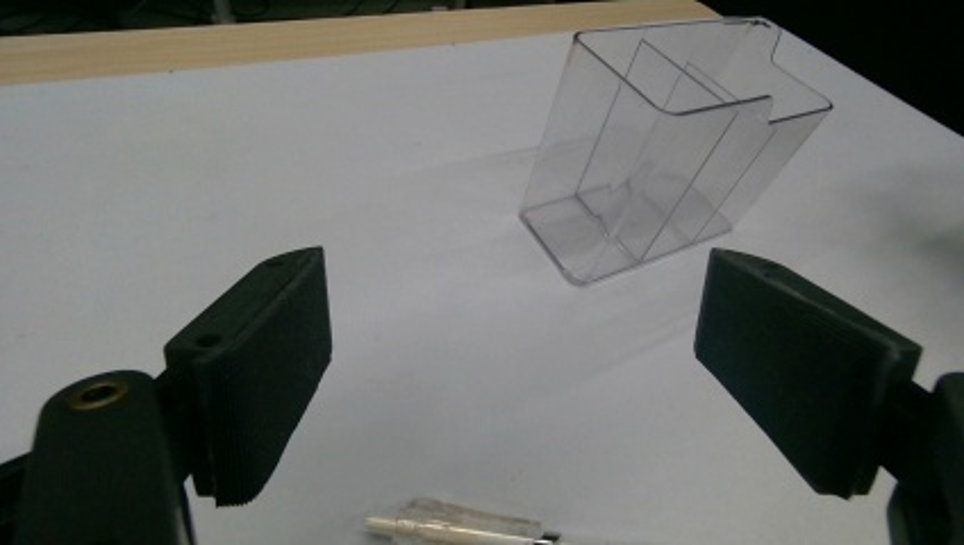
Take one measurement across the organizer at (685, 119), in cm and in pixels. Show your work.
Actual span ≈ 14.3 cm
Edges: (531, 178), (795, 78)
Span in the image = √((795 − 531)² + (178 − 78)²) = 282 px
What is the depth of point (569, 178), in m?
0.23
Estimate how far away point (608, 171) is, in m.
0.21
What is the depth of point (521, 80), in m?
0.37
